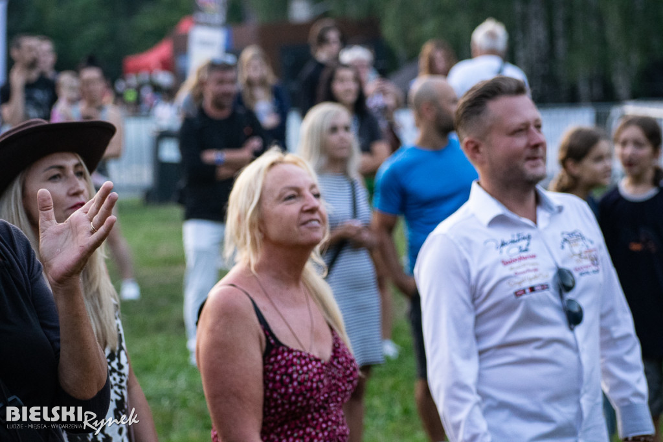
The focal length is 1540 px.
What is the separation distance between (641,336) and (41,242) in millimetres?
5300

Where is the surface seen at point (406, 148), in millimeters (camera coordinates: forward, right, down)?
(9469, 465, -449)

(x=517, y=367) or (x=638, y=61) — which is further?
(x=638, y=61)

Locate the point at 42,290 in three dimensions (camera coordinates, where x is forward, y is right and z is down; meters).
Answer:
(3.87, -0.73, 0.18)

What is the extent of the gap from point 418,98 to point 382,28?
42.8 metres

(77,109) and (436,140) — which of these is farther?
(77,109)

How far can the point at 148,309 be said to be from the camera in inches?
621

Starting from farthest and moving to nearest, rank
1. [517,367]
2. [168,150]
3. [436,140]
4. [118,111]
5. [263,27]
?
1. [263,27]
2. [168,150]
3. [118,111]
4. [436,140]
5. [517,367]

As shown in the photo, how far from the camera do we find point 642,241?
8570 mm

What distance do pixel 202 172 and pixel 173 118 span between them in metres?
23.8

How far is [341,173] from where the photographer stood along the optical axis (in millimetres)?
9844

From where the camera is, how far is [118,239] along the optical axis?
1578 centimetres

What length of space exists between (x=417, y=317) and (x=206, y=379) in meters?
3.76

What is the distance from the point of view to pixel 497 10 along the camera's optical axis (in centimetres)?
4328

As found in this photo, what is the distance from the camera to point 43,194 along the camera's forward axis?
3836mm

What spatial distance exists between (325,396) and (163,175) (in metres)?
28.0

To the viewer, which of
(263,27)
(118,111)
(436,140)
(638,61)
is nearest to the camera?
(436,140)

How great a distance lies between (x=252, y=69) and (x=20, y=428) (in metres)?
12.2

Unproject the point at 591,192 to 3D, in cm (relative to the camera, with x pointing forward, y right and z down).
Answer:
(928, 157, -17)

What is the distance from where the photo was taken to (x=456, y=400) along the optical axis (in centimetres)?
541

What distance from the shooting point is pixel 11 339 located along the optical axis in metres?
3.60

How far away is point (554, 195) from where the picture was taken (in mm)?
6180

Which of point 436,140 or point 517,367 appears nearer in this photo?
point 517,367
